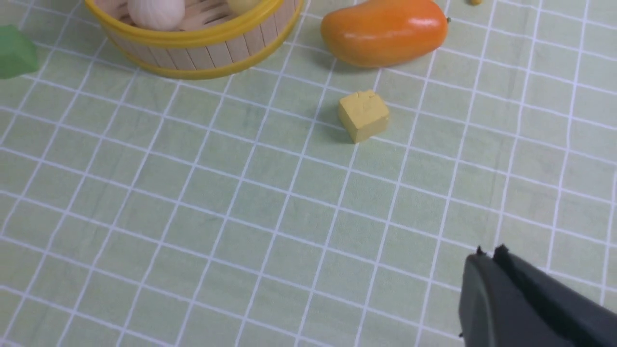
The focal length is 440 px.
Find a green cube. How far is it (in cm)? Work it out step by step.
Location: (18, 48)
Edge pixels: (19, 30), (19, 75)
Span in pixels = 75 - 30 = 45 px
True span ≈ 4.6 cm
Depth = focal length * true span / span in pixels = 440 * 4.6 / 45 = 45.0 cm
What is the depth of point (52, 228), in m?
0.41
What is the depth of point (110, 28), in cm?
40.7
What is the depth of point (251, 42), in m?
0.43
